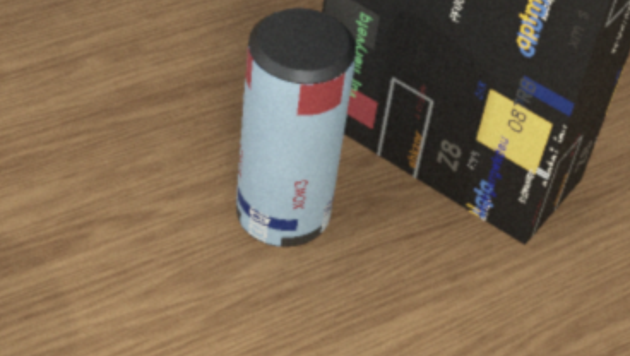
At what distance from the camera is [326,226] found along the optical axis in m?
0.714

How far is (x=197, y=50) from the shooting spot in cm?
80.6

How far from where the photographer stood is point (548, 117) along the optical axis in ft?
2.150

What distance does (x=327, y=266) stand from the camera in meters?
0.702

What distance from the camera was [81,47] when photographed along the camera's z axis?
0.798m

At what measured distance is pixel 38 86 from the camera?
0.772 meters

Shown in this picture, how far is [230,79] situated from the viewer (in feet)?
2.596
